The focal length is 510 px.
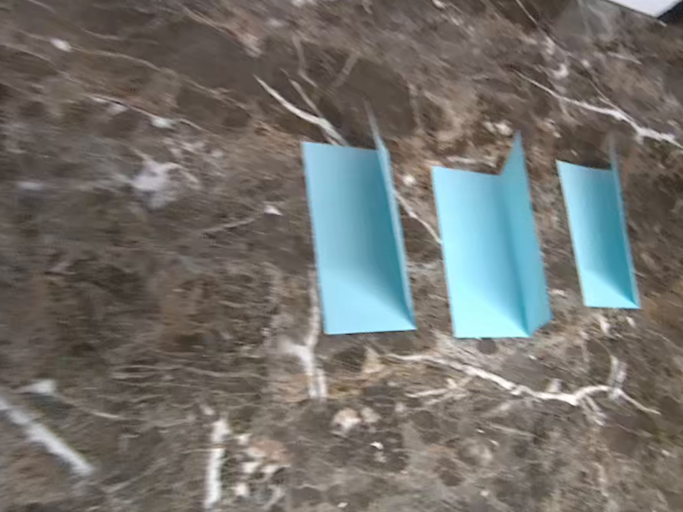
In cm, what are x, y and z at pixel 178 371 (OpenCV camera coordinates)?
(-8.0, 5.5, 26.2)

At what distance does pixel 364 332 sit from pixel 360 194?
0.284ft

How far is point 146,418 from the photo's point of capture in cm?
24.9

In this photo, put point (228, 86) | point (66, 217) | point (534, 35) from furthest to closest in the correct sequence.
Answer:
point (534, 35)
point (228, 86)
point (66, 217)

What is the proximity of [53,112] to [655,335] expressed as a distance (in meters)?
0.437

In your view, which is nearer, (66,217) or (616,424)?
(66,217)

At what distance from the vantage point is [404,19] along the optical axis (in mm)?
416

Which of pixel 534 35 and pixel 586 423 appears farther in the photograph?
pixel 534 35

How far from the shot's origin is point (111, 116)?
30.2 cm

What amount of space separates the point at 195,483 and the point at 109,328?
0.081 m

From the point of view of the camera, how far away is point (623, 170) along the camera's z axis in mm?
453

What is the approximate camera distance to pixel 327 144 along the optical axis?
0.345 meters

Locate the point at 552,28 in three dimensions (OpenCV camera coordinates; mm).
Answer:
(203, -200, 489)

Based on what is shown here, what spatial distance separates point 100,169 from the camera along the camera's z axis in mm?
289

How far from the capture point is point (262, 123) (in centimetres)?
33.4

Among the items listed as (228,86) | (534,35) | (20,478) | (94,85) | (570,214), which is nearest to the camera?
(20,478)

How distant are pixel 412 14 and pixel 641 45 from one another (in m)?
0.291

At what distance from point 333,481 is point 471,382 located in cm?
10.8

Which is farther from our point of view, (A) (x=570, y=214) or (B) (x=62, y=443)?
(A) (x=570, y=214)

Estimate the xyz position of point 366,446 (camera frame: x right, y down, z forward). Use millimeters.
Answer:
(15, 100, 278)

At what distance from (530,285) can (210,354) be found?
206 millimetres

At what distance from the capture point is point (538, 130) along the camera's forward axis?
16.88 inches

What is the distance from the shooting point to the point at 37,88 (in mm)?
294
